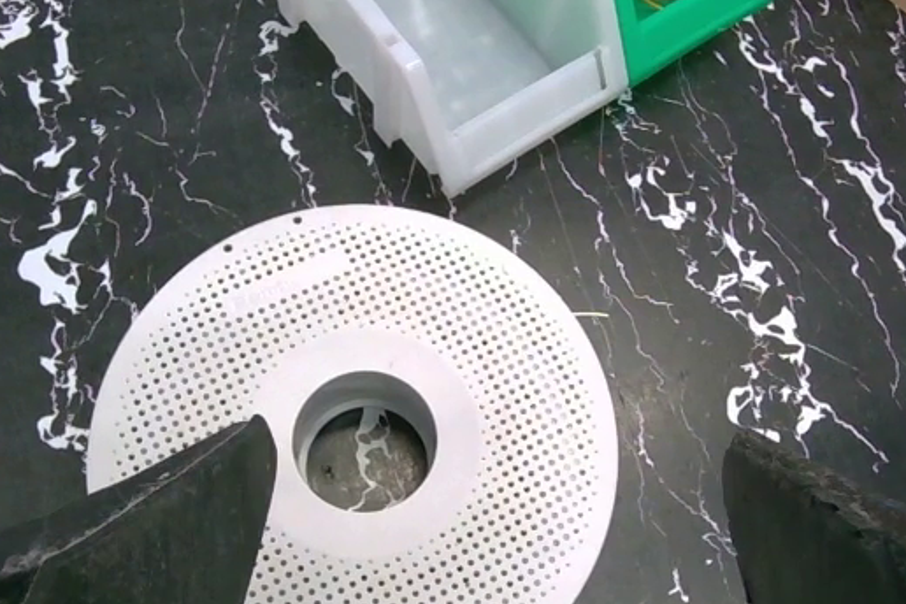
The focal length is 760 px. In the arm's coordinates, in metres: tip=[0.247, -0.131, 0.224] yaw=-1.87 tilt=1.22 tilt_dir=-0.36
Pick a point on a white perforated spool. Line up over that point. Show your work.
White perforated spool: pixel (406, 599)
Going straight down, the gripper lands at: (431, 524)
Gap right in the image: about -0.009 m
Gap up in the image: about -0.027 m
Image right, in the arm's axes = (cos(yaw), sin(yaw)) = (cos(-1.87), sin(-1.87)) = (-0.295, -0.956)
Image up, in the arm's axes = (-sin(yaw), cos(yaw)) = (0.956, -0.295)
Move = gap right * image right + gap up * image up = -0.009 * (-0.295, -0.956) + (-0.027) * (0.956, -0.295) = (-0.023, 0.017) m
New position = tip + move = (0.247, -0.131) + (-0.023, 0.017) = (0.224, -0.114) m
Distance to move = sqrt((-0.023)^2 + 0.017^2) = 0.029 m
Lined up to begin with (within 0.02 m)? 0.029 >= 0.02, so no
